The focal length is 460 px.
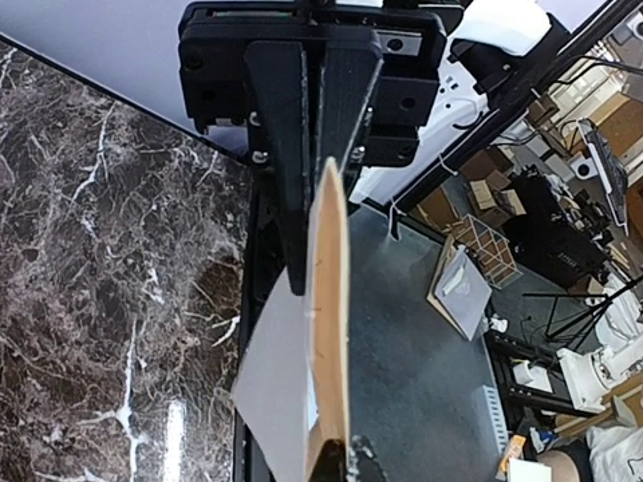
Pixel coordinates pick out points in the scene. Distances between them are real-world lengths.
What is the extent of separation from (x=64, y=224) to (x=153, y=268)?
109 millimetres

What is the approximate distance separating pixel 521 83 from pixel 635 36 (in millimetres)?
340

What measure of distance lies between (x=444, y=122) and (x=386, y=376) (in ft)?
1.12

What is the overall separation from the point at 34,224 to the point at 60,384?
0.17 metres

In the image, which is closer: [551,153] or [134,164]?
[134,164]

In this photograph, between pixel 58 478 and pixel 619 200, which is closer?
pixel 58 478

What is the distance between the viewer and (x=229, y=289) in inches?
20.97

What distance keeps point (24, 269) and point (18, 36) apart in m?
0.43

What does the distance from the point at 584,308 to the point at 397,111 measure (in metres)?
4.07

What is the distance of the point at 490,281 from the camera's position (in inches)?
110.53

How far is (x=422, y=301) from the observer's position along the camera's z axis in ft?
2.53

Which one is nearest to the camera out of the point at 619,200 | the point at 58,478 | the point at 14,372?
the point at 58,478

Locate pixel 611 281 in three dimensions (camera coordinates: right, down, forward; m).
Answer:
(2.667, 0.414, 3.659)

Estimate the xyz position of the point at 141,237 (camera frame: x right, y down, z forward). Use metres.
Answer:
(-0.203, -0.002, 0.493)

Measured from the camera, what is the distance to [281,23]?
149mm

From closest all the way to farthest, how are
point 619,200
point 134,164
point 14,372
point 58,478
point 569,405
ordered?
1. point 58,478
2. point 14,372
3. point 134,164
4. point 619,200
5. point 569,405

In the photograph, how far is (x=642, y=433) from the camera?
814mm

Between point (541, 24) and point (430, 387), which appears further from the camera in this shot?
point (430, 387)

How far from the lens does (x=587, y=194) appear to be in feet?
12.14

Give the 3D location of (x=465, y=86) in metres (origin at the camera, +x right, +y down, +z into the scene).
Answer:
(0.156, -0.166, 0.461)

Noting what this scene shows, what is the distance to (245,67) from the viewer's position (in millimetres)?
145

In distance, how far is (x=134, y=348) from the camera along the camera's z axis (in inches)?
16.22

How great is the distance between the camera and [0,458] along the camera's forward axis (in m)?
0.27
